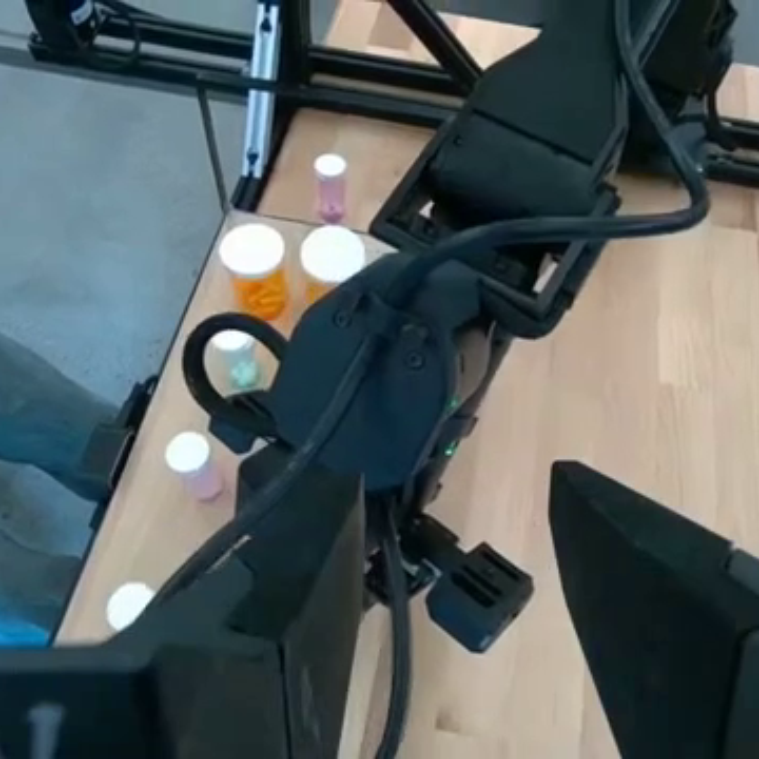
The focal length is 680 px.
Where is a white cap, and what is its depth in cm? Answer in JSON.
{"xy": [251, 243], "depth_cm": 48.8}
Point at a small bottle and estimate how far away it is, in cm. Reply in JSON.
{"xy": [190, 462], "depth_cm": 41.3}
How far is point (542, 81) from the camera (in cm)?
26.9
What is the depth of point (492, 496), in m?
0.523
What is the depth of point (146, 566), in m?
0.443
